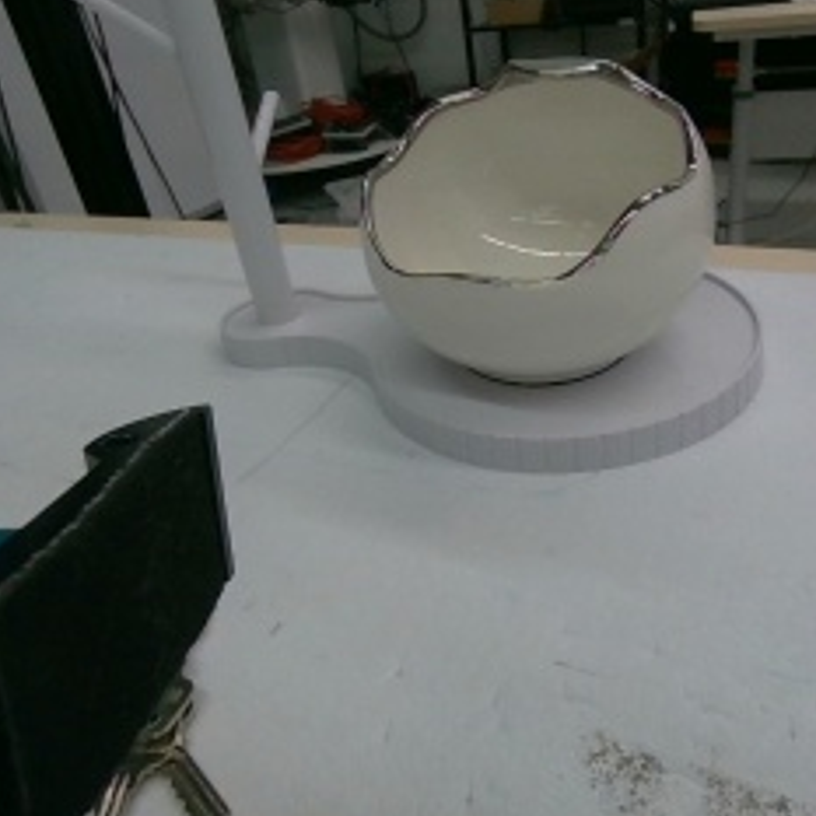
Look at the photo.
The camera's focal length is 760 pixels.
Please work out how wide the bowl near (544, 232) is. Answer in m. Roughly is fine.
Approximately 0.13 metres.
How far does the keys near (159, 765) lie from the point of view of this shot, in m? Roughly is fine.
Its depth is about 0.19 metres.
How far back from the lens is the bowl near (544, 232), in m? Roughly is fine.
Roughly 0.34 metres.
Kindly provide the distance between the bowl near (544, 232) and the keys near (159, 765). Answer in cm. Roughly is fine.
Approximately 25 centimetres.
